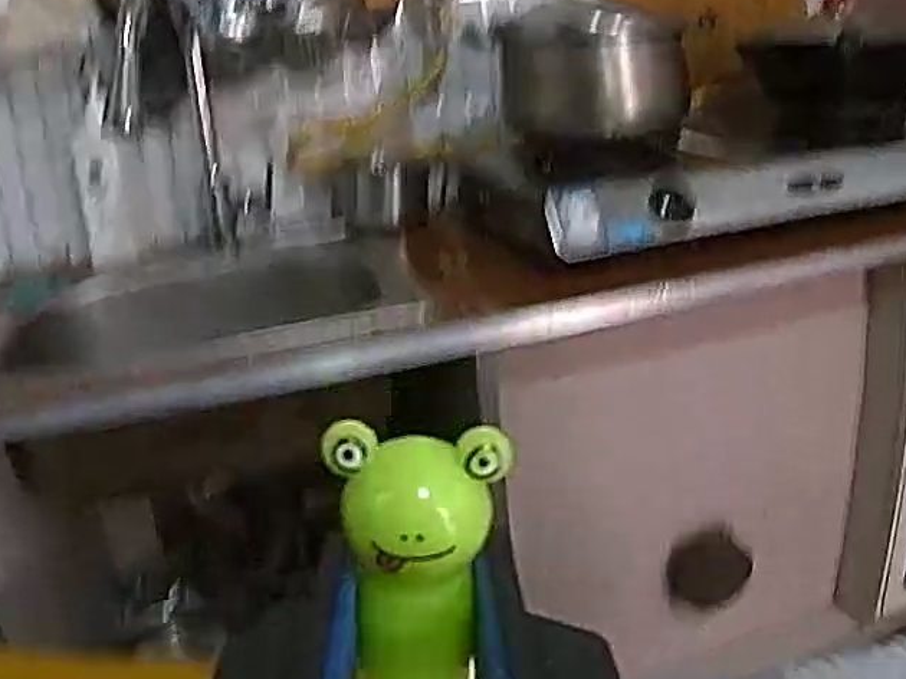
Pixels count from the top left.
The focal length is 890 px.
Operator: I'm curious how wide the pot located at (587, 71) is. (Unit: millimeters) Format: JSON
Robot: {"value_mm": 234}
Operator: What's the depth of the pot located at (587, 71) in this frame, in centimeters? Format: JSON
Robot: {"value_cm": 100.9}
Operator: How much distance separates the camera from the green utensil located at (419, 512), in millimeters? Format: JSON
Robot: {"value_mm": 110}
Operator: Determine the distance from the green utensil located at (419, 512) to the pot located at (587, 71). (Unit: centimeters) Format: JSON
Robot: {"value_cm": 97.8}
